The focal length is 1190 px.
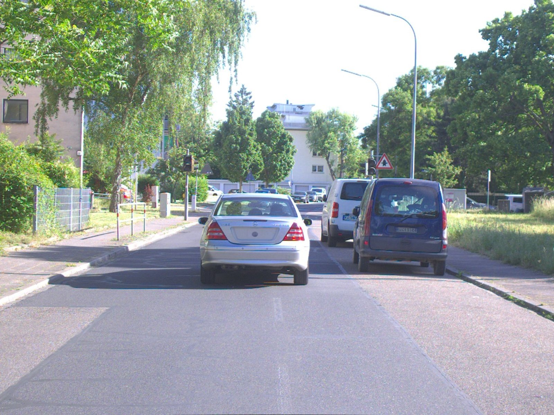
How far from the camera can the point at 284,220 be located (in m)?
17.2

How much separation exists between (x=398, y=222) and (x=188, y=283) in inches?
192

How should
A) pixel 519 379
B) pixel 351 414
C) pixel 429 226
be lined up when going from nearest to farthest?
pixel 351 414 < pixel 519 379 < pixel 429 226

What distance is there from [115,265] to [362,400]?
14244mm

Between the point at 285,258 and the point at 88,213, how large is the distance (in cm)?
1833

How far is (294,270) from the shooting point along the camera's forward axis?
17936 mm

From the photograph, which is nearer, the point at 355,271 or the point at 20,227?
the point at 355,271

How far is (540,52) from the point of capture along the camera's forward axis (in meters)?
66.1

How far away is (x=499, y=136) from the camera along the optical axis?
66712 mm

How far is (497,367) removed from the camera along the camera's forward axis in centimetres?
1049

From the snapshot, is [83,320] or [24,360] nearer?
[24,360]

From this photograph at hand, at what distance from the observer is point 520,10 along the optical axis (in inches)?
2754

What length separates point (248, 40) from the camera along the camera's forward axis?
53.4m

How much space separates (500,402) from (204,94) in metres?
45.7

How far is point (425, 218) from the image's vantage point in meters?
21.7

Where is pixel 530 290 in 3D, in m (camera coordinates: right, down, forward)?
(3.94, 1.28, 18.52)

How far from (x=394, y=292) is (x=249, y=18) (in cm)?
3265

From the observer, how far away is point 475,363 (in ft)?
35.1

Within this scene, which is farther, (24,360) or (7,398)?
(24,360)

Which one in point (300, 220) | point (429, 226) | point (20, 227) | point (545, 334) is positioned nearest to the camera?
point (545, 334)

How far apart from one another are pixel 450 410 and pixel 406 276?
1271 centimetres

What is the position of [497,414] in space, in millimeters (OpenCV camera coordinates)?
(1561, 1463, 8435)

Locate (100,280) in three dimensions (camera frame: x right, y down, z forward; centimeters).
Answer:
(-278, 116, 1870)
